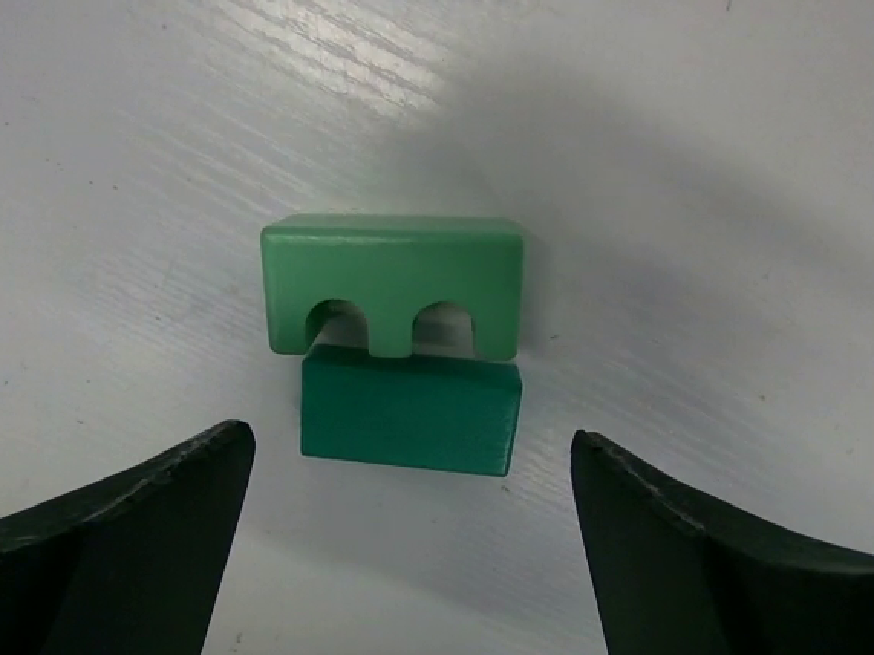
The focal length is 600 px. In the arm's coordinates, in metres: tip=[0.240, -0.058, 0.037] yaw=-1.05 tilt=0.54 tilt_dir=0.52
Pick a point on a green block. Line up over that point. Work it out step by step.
Green block: pixel (423, 412)
Going straight down, the gripper lands at: (409, 415)
Gap right in the picture ≈ 0.004 m
Gap up in the picture ≈ 0.001 m
Picture right, in the arm's axes = (cos(yaw), sin(yaw)) = (cos(-1.05), sin(-1.05)) = (0.498, -0.867)
Picture up, in the arm's axes = (-sin(yaw), cos(yaw)) = (0.867, 0.498)
Move = gap right * picture right + gap up * picture up = 0.004 * (0.498, -0.867) + 0.001 * (0.867, 0.498) = (0.003, -0.003) m
Goal = tip + move = (0.240, -0.058) + (0.003, -0.003) = (0.243, -0.061) m
Distance to move = sqrt(0.003^2 + (-0.003)^2) = 0.004 m
Lined up to begin with (within 0.02 m)? 0.004 < 0.02, so yes
